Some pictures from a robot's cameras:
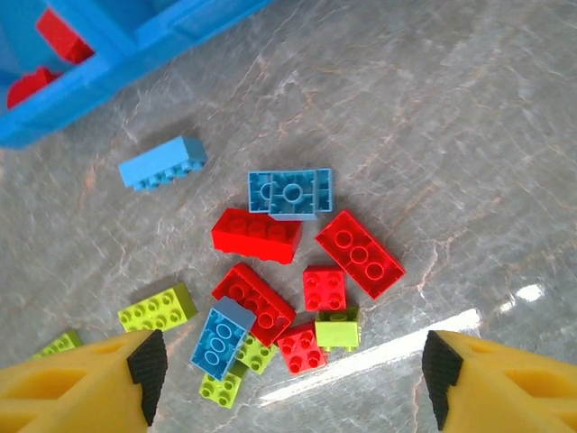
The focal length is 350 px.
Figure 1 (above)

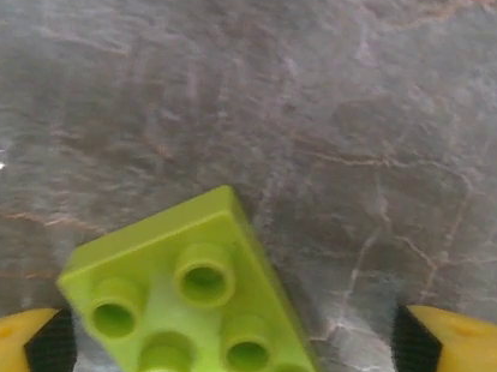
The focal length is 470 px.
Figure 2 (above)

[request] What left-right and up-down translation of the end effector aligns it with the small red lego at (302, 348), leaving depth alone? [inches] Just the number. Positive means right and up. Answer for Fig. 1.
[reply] (0.3, -5.6)
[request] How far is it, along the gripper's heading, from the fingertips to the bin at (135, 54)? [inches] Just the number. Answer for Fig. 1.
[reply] 8.2
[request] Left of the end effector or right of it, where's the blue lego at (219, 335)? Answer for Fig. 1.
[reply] left
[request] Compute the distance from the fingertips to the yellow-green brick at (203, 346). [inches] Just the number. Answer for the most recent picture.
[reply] 0.5
